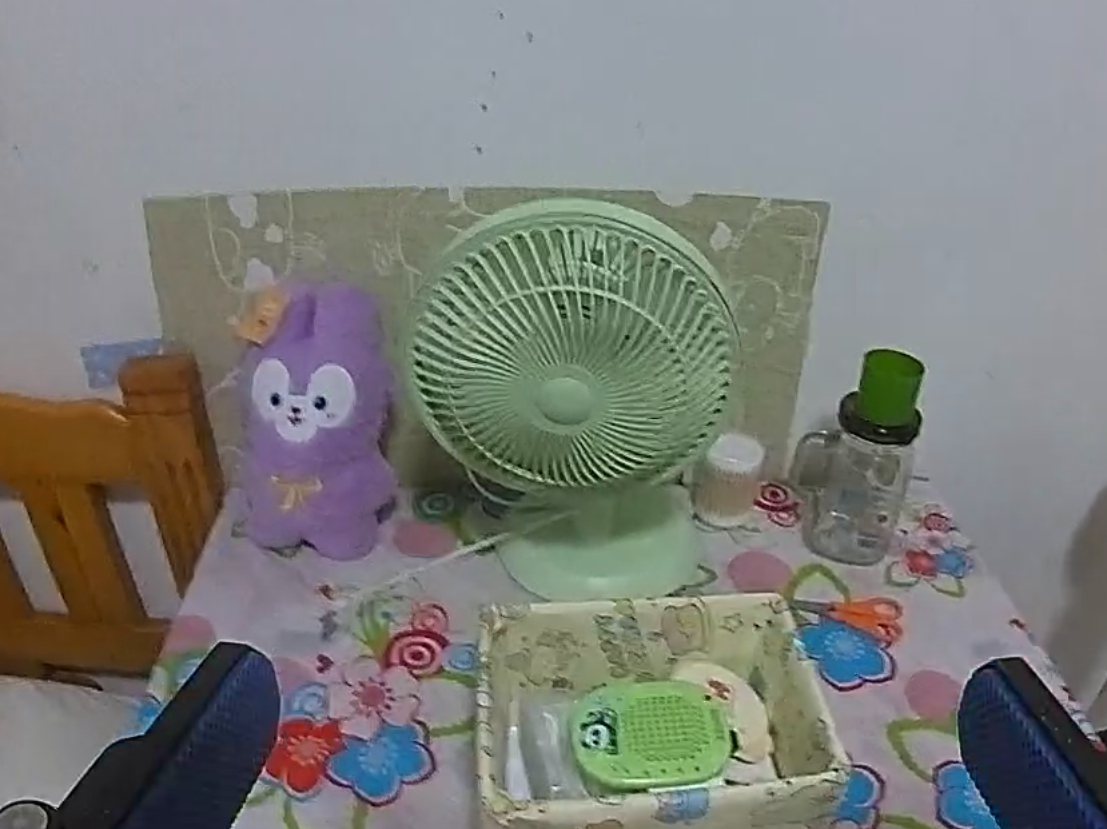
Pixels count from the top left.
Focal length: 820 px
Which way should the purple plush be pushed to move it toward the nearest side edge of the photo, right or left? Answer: left
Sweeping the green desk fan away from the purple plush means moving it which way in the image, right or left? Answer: right
